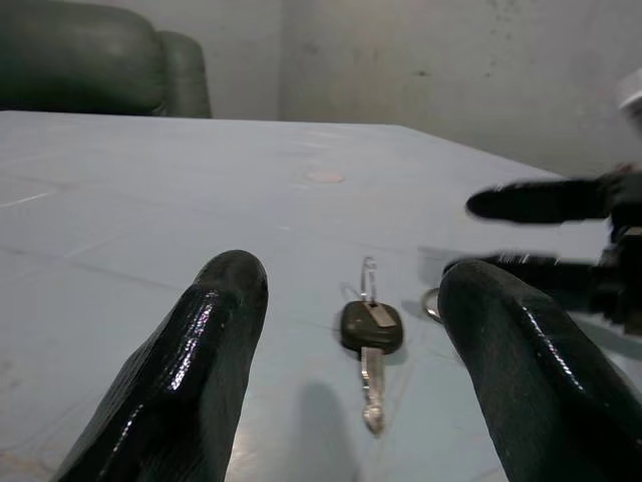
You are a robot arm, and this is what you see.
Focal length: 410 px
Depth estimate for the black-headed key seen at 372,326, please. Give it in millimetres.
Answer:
approx. 214 millimetres
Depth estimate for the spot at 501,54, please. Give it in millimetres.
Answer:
approx. 867 millimetres
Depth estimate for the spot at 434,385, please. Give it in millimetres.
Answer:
approx. 193 millimetres
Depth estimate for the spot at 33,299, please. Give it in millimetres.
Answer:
approx. 222 millimetres
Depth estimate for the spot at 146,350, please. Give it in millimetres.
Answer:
approx. 65 millimetres
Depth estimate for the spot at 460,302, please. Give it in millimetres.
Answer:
approx. 94 millimetres
